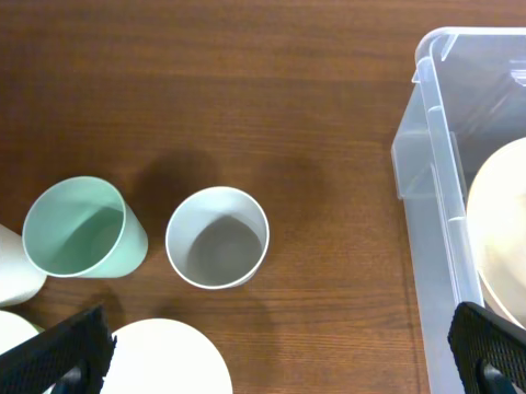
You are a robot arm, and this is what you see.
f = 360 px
Q1. How much does the wrist need to advance for the fingertips to be even with the green cup at (84,236)?
[A] 207 millimetres
[B] 111 millimetres
A1. [A]

Q2. Along the gripper's pointing direction, how far is the fingertip plane from the white cup at (216,239)?
[A] 223 millimetres
[B] 131 millimetres
A2. [A]

Q3. Exercise: find the lateral displacement from the fingertips to the green cup at (84,236).
[A] left: 186 millimetres
[B] right: 186 millimetres
A3. [A]

Q4. I need to line up with the white cup at (216,239). How far sideways?
[A] right: 67 millimetres
[B] left: 67 millimetres
A4. [B]

Q5. With respect to the gripper, is the container at (514,83) located on the left or on the right?
[A] left
[B] right
A5. [B]

Q6. How much further along its pointing direction must the tool tip go to reach the level of the container at (514,83)?
[A] 64 millimetres
[B] 33 millimetres
[C] 250 millimetres
[D] 127 millimetres
A6. [C]

Q7. Up or down, and how much, to bring the fingers in line with the container at (514,83) in the wrist camera picture?
[A] up: 26 millimetres
[B] down: 26 millimetres
A7. [A]

